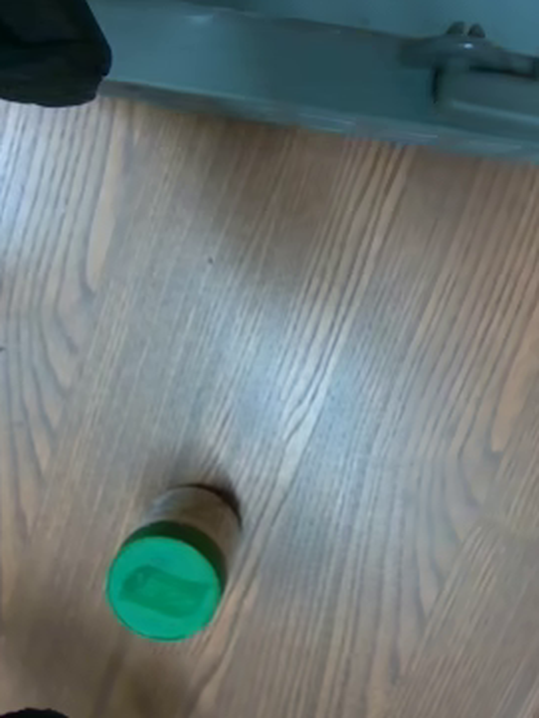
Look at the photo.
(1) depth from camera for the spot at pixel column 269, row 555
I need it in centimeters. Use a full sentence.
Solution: Along the camera's viewing axis, the spot at pixel column 269, row 555 is 44.1 cm out.
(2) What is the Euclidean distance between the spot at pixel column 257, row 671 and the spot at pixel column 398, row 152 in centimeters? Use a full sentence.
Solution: The straight-line distance between the spot at pixel column 257, row 671 and the spot at pixel column 398, row 152 is 36.7 cm.
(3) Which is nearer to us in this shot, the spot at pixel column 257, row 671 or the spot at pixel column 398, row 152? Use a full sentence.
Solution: Checking the spot at pixel column 257, row 671 against the spot at pixel column 398, row 152, the one with less depth is the spot at pixel column 398, row 152.
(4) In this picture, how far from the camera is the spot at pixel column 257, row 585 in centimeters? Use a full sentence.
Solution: Measured from the camera, the spot at pixel column 257, row 585 is 44.5 cm away.
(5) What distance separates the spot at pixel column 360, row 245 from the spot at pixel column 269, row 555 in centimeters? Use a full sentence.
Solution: A string stretched from the spot at pixel column 360, row 245 to the spot at pixel column 269, row 555 would measure 21.7 cm.
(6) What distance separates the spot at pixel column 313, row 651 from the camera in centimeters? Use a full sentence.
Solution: The range from the camera to the spot at pixel column 313, row 651 is 44.9 cm.
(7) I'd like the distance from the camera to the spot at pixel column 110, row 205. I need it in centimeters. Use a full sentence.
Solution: Looking through the camera, the spot at pixel column 110, row 205 is about 41.7 cm away.
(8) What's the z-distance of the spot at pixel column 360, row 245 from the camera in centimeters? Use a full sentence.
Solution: The spot at pixel column 360, row 245 sits 40.5 cm from the camera.
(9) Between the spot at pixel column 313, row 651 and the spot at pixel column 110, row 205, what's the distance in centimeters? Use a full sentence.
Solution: The 3D distance between the spot at pixel column 313, row 651 and the spot at pixel column 110, row 205 comes to 33.3 cm.
